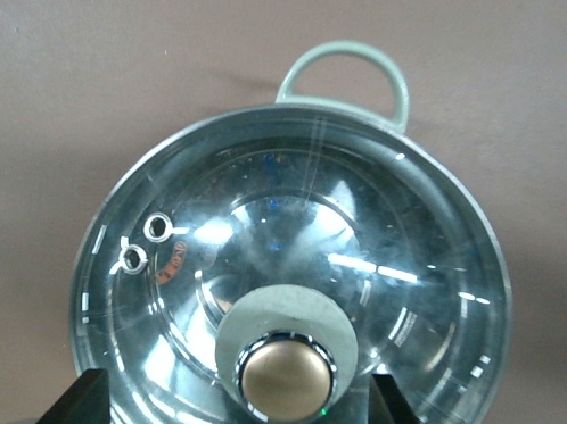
To extend this photo's scene beyond the handle, continuing away from the gripper, should I add canvas on the right or left edge?
Options: left | right
right
If you swept your eyes up from the bottom edge of the picture, which of the lid or the handle would you come to first?
Options: the lid | the handle
the lid
